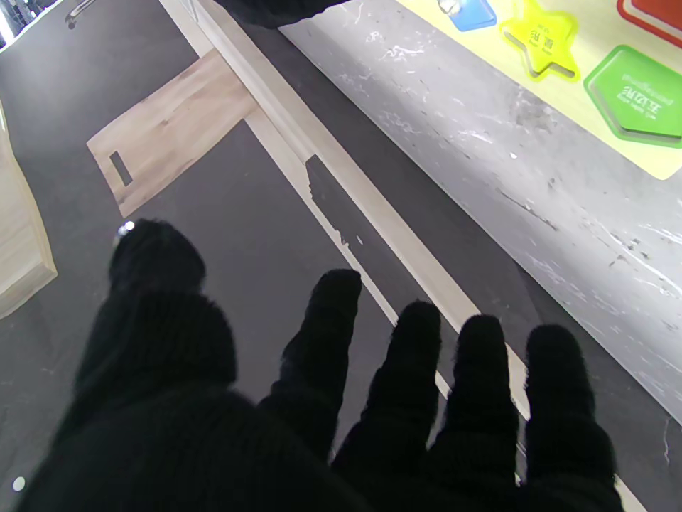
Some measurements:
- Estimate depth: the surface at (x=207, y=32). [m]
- It's roughly 0.741 m from the lens.
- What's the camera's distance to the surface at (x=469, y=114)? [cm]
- It's roughly 31.0 cm from the lens.
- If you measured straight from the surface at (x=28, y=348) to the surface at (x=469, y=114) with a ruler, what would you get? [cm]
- Straight line: 69.2 cm.
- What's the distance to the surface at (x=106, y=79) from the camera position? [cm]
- It's about 73.5 cm away.
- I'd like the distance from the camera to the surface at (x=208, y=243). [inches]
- 24.2 in, roughly.
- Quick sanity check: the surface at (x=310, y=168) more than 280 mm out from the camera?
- yes
